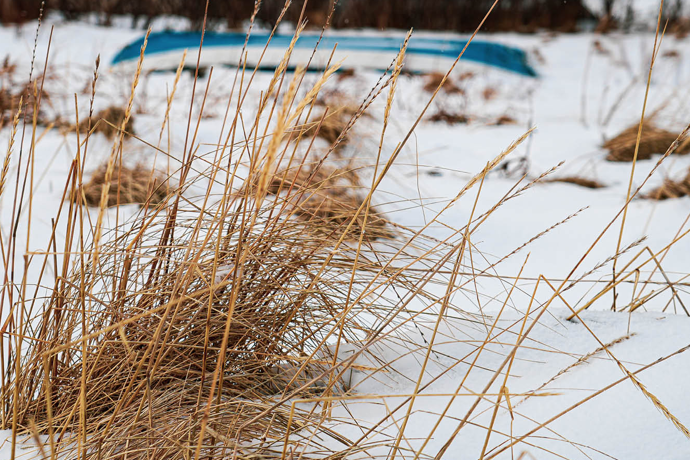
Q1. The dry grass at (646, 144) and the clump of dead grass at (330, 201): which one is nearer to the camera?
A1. the clump of dead grass

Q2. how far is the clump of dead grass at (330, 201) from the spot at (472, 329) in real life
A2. 0.74 meters

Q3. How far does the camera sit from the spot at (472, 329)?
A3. 2.40 meters

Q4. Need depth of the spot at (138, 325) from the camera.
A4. 2.04 meters

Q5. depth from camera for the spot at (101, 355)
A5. 2.05 meters

